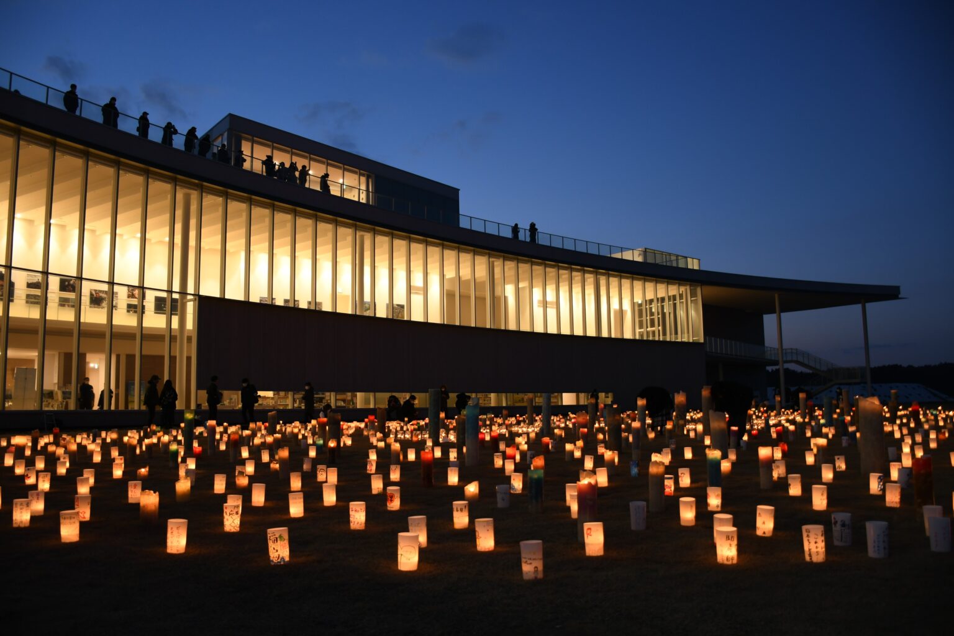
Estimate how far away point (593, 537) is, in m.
5.832
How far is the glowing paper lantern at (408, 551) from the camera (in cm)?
545.7
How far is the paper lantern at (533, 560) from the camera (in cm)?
514.1
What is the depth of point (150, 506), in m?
7.105
